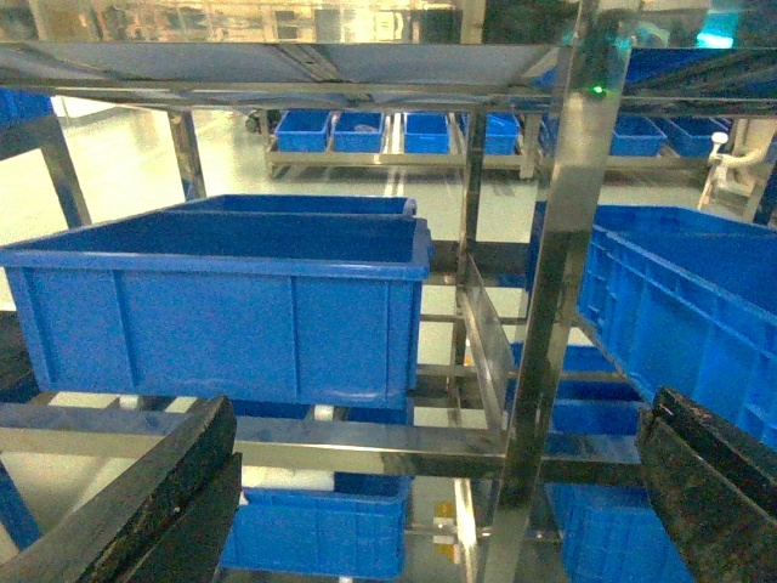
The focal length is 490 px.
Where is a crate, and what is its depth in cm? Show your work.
Location: (251, 306)
Edge pixels: (14, 299), (420, 313)
Size in pixels = sqrt((420 - 14)^2 + (313 - 299)^2) = 406 px
Real size: about 44.4 cm
Distance = focal length * real size / size in pixels = 490 * 44.4 / 406 = 53.6 cm
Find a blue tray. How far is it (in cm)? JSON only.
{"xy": [373, 203], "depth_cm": 113.3}
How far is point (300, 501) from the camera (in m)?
0.750
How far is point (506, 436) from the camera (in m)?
0.523
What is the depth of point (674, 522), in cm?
8.8
